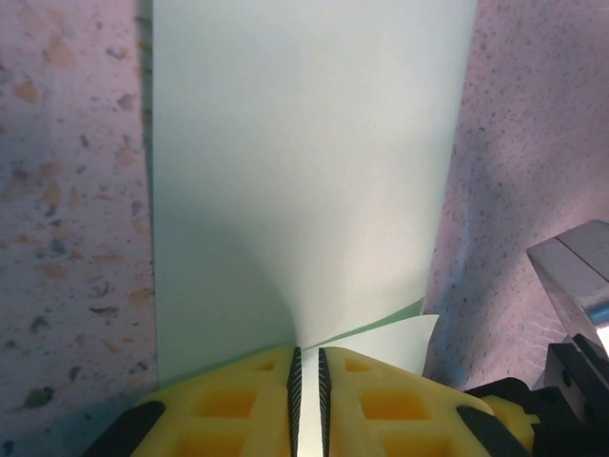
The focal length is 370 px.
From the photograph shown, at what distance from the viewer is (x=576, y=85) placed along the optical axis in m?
0.23

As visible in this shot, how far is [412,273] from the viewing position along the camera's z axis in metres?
0.13

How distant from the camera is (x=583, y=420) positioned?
0.13 meters

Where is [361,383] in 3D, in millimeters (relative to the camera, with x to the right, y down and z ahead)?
(11, 30, 70)

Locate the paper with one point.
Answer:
(304,162)

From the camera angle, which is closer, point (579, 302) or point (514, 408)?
point (579, 302)

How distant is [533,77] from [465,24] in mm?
78

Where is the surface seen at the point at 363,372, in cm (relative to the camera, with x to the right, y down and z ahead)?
(1.2, 2.9, 7.4)

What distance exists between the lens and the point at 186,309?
72mm

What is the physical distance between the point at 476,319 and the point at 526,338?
0.12 metres

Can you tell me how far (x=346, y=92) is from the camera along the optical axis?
89 mm

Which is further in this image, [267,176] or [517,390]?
[517,390]

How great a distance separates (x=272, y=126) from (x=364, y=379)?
0.176ft

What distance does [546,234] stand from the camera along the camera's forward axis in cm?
24.9

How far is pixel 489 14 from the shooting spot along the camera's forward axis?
0.443ft

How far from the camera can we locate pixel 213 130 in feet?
0.22

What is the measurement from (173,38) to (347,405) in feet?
0.22

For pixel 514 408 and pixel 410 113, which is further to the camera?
pixel 514 408
